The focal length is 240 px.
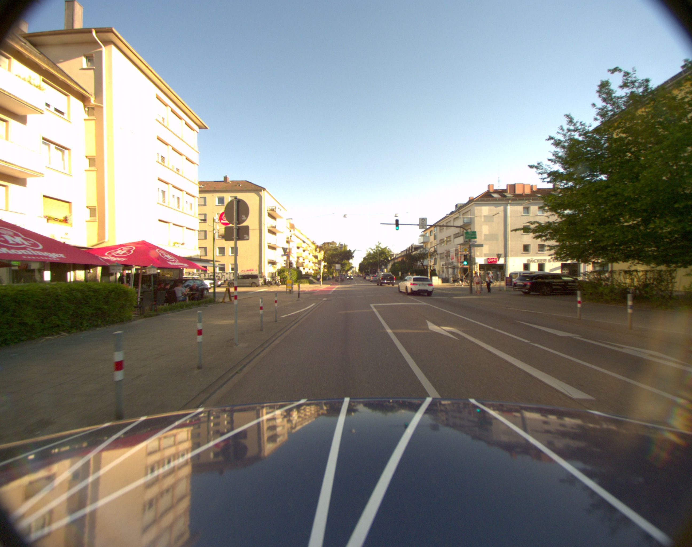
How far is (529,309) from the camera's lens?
10.8 m

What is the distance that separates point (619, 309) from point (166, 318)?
17.7 m

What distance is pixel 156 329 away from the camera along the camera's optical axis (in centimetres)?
742

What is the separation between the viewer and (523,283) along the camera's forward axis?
637 inches

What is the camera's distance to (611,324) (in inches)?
290

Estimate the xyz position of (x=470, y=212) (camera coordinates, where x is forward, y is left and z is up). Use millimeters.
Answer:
(37936, -19268, 9984)

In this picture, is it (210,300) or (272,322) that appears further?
(210,300)

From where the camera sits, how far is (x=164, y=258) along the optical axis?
35.9 feet

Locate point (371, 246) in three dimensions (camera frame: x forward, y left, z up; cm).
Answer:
(6905, -694, 832)

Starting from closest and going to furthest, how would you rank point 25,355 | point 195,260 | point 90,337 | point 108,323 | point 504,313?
point 25,355 < point 90,337 < point 108,323 < point 504,313 < point 195,260

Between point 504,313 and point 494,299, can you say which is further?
point 494,299

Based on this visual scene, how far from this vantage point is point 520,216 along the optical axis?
35860mm

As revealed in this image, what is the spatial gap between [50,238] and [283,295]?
1306cm

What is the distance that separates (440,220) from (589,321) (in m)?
44.9

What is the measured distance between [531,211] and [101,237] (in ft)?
155

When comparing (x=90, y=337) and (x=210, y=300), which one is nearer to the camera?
(x=90, y=337)

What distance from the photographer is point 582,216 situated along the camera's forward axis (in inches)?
514

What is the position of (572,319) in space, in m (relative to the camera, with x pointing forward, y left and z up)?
(8.32, -7.70, -1.48)

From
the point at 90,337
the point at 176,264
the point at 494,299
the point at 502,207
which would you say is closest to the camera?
the point at 90,337

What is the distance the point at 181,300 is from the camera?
11132 millimetres

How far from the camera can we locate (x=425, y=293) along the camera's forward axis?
16.1 meters

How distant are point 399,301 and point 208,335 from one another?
978cm

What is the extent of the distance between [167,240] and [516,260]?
42.2 meters
